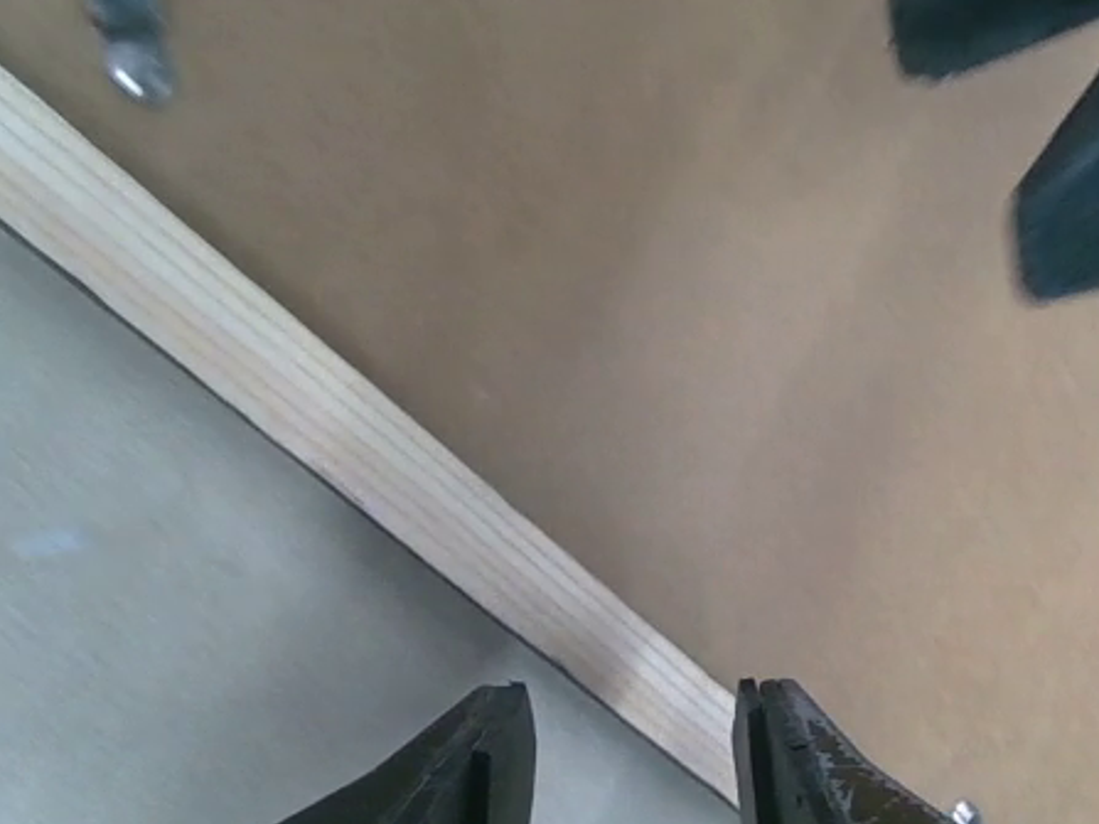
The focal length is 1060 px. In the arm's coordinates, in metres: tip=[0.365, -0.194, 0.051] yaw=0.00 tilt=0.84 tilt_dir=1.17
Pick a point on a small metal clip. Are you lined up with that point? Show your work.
Small metal clip: at (124, 6)
Going straight down, the gripper lands at: (572, 664)
Gap right in the image ≈ -0.063 m
Gap up in the image ≈ 0.094 m
Image right, in the arm's axes = (cos(yaw), sin(yaw)) = (cos(0.00), sin(0.00)) = (1.000, 0.000)
Image up, in the arm's axes = (-sin(yaw), cos(yaw)) = (0.000, 1.000)
Move = gap right × image right + gap up × image up = -0.063 × (1.000, 0.000) + 0.094 × (0.000, 1.000) = (-0.063, 0.094) m
New position = tip + move = (0.365, -0.194) + (-0.063, 0.094) = (0.302, -0.100) m
Distance to move = √((-0.063)² + 0.094²) = 0.113 m
Lined up (within 0.02 m)? 0.113 ≥ 0.02, so no
